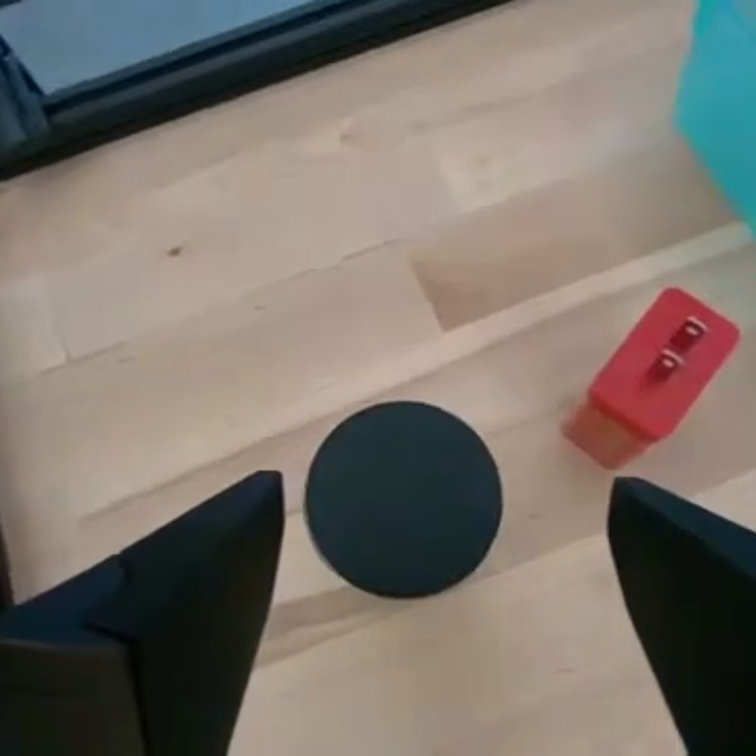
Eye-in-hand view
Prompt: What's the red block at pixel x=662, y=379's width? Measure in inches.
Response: ~1.1in

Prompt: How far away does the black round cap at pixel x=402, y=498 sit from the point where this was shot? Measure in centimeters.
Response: ~15.9cm

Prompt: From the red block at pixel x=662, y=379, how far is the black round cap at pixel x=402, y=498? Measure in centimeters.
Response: ~10.0cm

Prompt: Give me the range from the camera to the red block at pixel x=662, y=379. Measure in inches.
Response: ~8.2in

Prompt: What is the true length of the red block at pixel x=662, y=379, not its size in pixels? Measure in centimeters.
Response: ~6.4cm

